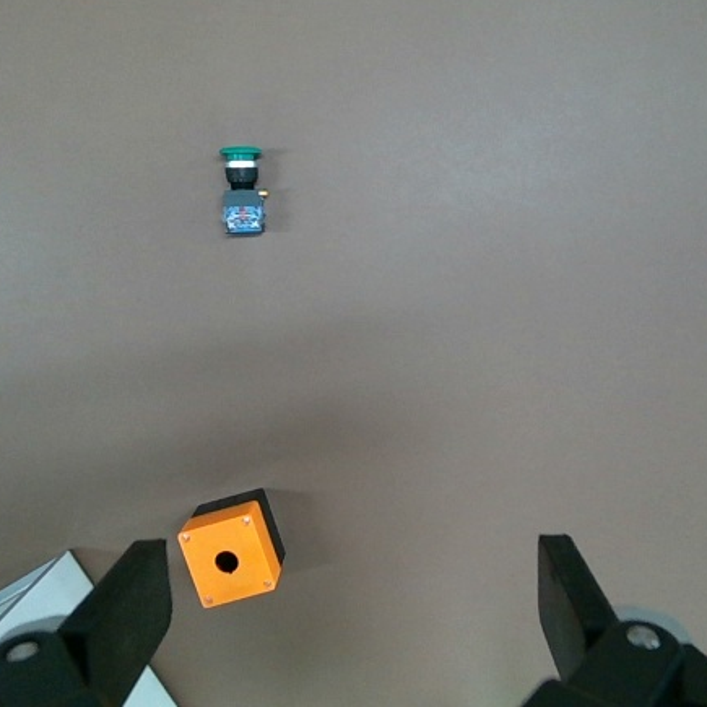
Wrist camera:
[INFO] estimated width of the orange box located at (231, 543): 9 centimeters.
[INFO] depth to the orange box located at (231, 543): 58 centimeters.
